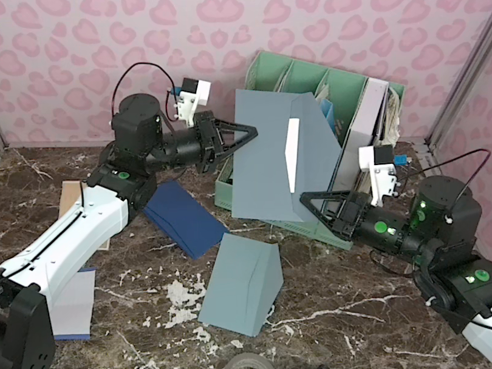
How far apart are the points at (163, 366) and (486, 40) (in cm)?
98.2
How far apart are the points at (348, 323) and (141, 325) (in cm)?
41.6
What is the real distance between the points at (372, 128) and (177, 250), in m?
0.483
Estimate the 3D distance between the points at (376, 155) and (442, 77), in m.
0.630
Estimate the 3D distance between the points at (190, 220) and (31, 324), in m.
0.644
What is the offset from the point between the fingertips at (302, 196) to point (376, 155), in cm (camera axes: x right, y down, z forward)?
9.4, -6.1, -4.7
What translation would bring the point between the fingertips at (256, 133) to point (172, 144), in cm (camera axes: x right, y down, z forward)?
-13.2, 2.2, -5.0
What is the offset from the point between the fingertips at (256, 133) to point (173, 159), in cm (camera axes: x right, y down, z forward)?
-13.0, 4.4, -4.6
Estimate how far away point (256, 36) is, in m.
1.044
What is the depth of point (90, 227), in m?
0.552
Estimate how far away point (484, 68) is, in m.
1.058
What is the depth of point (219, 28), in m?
1.029
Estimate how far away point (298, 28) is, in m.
1.027
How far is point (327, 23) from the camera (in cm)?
101.7
